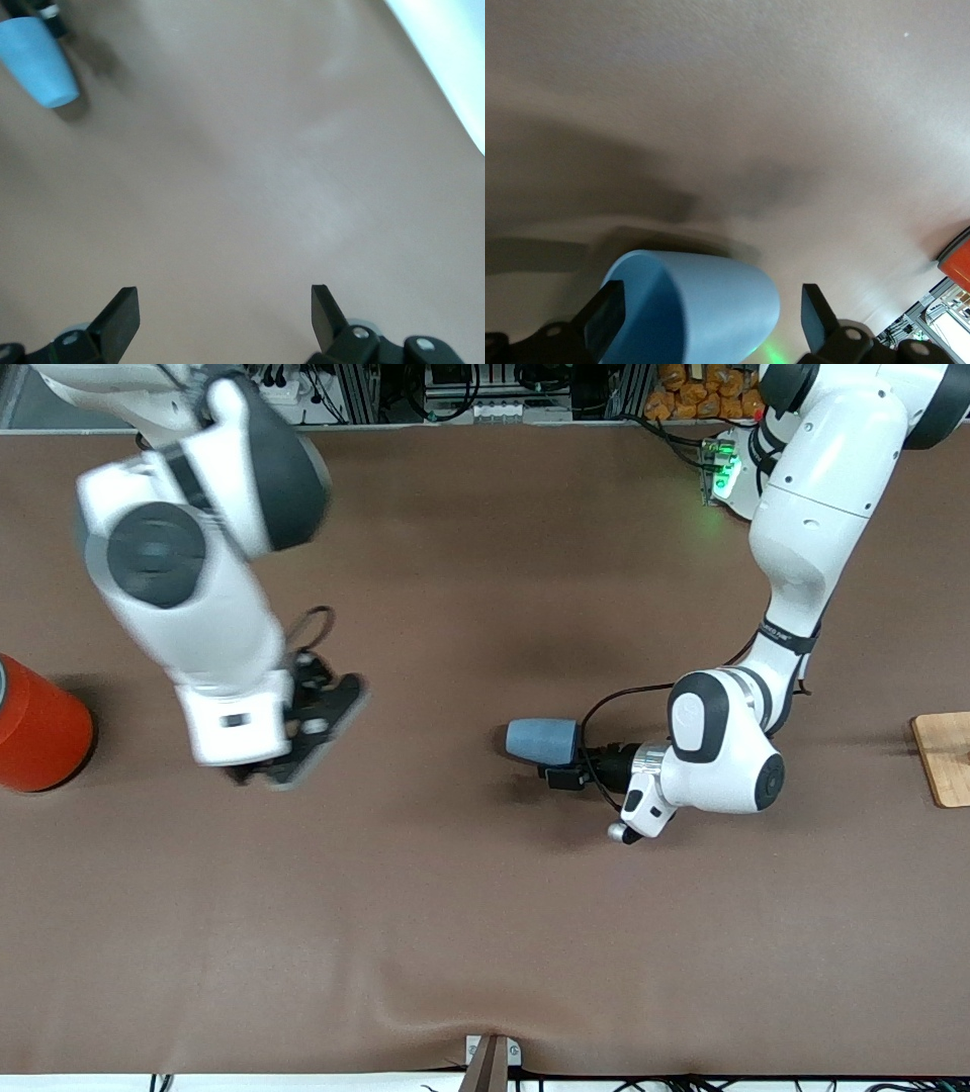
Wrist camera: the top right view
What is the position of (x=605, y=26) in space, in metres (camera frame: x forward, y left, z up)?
(0.103, 0.042, 0.053)

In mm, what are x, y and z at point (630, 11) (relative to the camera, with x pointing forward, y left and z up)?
(104, 33, 59)

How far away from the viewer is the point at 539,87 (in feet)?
0.34

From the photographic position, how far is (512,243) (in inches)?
5.45

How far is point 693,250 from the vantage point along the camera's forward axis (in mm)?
212

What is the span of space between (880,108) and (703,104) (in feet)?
0.47

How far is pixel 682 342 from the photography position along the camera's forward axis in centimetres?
19.3

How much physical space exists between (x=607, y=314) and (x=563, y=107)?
0.292ft

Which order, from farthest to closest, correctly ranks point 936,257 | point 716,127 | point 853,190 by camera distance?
point 936,257, point 853,190, point 716,127

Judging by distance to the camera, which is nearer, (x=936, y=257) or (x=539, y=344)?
(x=539, y=344)

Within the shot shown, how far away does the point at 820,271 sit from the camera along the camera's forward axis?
0.37 meters

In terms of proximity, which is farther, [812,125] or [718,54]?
[812,125]

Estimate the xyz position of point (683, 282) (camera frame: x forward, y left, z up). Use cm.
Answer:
(14.3, 2.1, -4.8)

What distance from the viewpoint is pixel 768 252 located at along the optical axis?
0.27 meters

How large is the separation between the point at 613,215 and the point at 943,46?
0.24 metres

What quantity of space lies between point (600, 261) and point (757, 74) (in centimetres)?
13.5

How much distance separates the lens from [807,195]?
241mm

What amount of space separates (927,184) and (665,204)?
0.34m

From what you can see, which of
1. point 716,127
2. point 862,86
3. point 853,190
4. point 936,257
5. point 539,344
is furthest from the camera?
point 936,257

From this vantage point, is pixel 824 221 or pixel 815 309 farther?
pixel 824 221

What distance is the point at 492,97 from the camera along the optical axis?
3.97 inches

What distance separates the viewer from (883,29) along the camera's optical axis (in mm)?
168

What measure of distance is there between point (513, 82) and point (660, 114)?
0.05 meters
